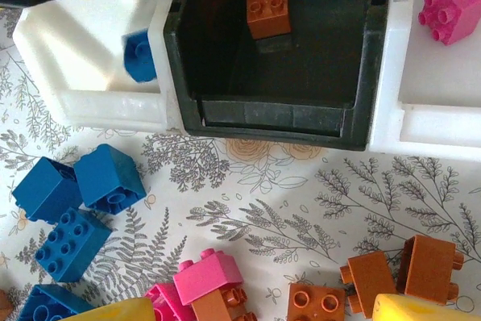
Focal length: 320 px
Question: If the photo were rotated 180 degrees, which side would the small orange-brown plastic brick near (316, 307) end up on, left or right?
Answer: left

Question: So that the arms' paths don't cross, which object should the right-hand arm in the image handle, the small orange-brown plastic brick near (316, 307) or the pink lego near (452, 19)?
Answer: the pink lego

